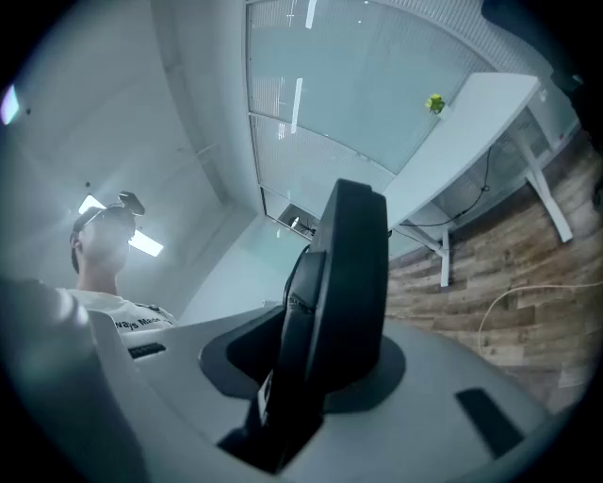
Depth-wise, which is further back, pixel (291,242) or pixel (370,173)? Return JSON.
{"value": "pixel (291,242)"}

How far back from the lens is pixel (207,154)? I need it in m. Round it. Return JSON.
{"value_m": 2.0}

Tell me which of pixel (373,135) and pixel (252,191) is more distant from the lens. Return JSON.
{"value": "pixel (252,191)"}

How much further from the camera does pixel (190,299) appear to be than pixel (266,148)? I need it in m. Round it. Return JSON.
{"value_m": 0.8}

